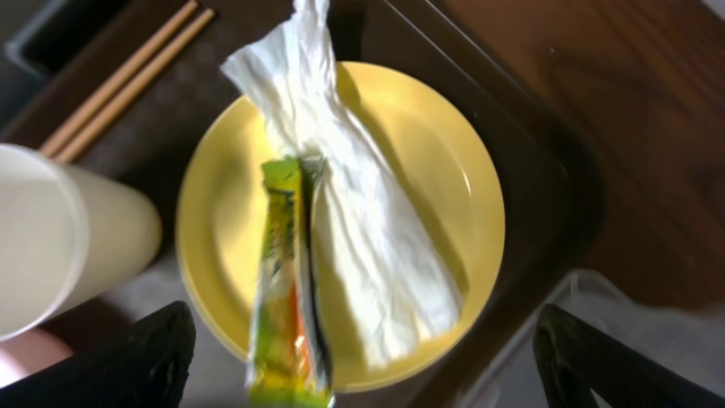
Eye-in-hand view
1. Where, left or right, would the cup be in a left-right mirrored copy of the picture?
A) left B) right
B)
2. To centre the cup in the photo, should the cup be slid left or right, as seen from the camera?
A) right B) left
A)
